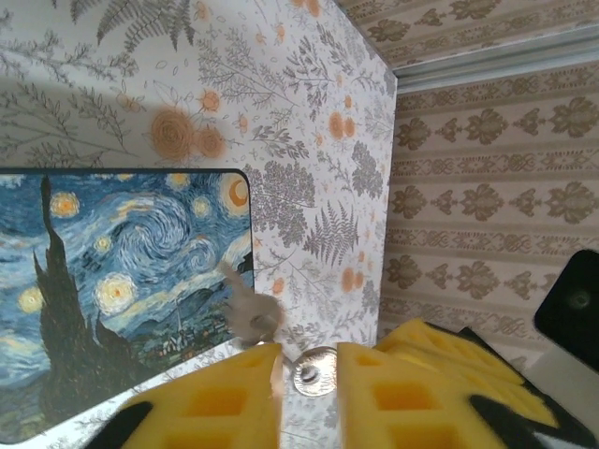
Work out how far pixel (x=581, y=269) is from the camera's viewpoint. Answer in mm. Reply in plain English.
The estimated depth of pixel (x=581, y=269) from the camera is 152 millimetres.

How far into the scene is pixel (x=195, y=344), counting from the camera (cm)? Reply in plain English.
The camera is separated from pixel (x=195, y=344) by 25.0 centimetres.

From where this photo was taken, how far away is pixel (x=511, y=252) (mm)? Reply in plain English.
Along the camera's viewing axis, pixel (x=511, y=252) is 626 millimetres out.

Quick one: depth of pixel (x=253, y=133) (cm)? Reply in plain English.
In camera coordinates, pixel (x=253, y=133) has a depth of 39.4 centimetres.

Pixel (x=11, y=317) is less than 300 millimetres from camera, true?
yes

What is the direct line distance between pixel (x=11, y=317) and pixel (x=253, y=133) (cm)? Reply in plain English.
A straight line from pixel (x=11, y=317) to pixel (x=253, y=133) would be 28.1 centimetres long.

